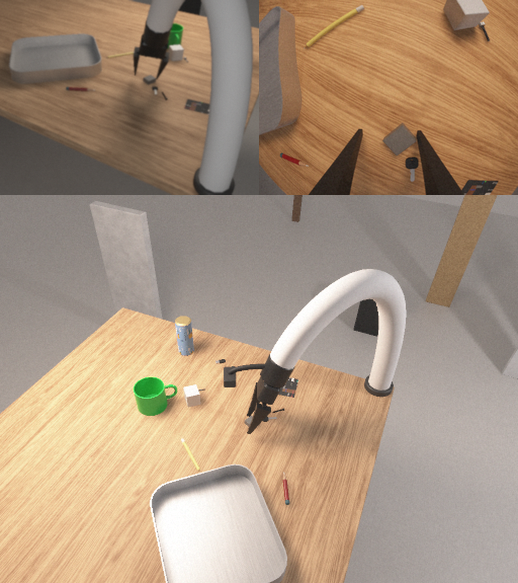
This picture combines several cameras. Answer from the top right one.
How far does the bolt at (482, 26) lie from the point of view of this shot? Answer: I'd estimate 14.1 cm.
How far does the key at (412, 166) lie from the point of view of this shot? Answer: I'd estimate 16.8 cm.
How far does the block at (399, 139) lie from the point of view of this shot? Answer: I'd estimate 15.6 cm.
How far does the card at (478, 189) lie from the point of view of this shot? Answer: I'd estimate 15.6 cm.
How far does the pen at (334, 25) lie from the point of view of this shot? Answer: I'd estimate 17.3 cm.
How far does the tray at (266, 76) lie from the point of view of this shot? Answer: I'd estimate 20.5 cm.
